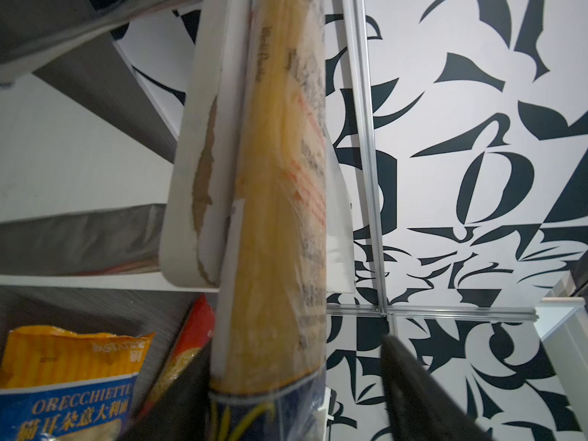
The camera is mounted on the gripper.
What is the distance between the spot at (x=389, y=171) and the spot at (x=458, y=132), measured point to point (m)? 0.147 meters.
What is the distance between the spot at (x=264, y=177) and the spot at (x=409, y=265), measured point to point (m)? 0.842 meters.
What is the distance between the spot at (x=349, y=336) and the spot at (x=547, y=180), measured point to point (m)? 0.822 meters.
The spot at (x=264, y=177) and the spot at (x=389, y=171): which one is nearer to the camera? The spot at (x=264, y=177).
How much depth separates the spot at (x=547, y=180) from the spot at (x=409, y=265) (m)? 0.307 meters.
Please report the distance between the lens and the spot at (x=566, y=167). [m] 0.477 meters.
